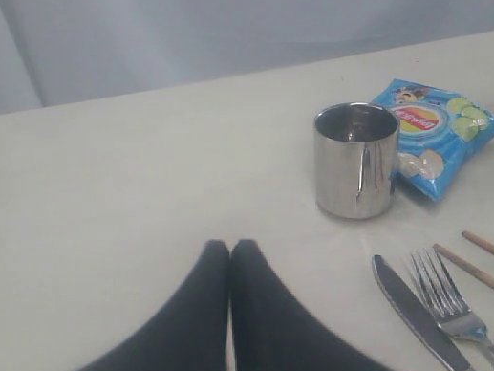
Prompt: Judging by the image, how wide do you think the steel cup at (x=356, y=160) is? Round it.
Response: 6 cm

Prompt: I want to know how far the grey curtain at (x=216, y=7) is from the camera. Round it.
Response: 89 cm

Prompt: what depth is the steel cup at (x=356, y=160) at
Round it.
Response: 34 cm

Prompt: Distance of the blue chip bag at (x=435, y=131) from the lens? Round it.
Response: 40 cm

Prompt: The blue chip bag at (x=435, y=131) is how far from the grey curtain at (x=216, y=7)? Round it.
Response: 59 cm

